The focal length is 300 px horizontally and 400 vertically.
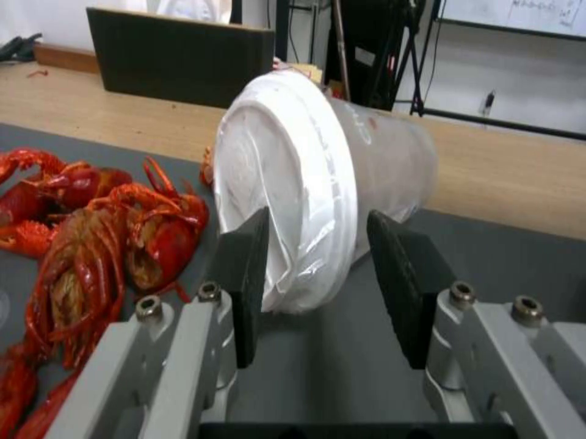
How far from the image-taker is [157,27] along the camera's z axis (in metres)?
0.368

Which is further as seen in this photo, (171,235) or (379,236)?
(171,235)

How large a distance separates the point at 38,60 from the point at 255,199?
0.557 metres

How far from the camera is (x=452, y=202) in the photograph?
26.6cm

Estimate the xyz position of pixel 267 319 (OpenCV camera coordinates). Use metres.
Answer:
(-0.014, 0.041, 0.160)

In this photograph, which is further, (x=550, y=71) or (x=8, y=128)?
(x=550, y=71)

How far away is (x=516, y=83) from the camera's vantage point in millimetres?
2123

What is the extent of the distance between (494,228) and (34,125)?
456mm

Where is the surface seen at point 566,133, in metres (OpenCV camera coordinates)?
(2.045, -0.481, 2.202)

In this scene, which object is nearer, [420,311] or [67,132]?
[420,311]

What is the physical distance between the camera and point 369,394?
0.435 feet

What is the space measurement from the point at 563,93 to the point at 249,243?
2.862 metres

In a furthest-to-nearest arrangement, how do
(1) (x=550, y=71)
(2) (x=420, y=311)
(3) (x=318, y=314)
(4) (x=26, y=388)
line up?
(1) (x=550, y=71) → (3) (x=318, y=314) → (4) (x=26, y=388) → (2) (x=420, y=311)

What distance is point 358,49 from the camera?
2264mm

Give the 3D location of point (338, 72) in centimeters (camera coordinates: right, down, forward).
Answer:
(35.0, -87.5, 234.1)

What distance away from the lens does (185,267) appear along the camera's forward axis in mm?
182

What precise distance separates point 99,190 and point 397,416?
0.197 meters

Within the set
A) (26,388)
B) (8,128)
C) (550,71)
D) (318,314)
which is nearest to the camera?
(26,388)

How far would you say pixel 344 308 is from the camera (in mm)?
168

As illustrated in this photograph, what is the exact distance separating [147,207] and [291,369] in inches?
4.50

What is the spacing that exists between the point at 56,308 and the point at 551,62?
110.24 inches

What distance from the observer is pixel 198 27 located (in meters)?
0.361

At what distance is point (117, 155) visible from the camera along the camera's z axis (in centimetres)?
27.8
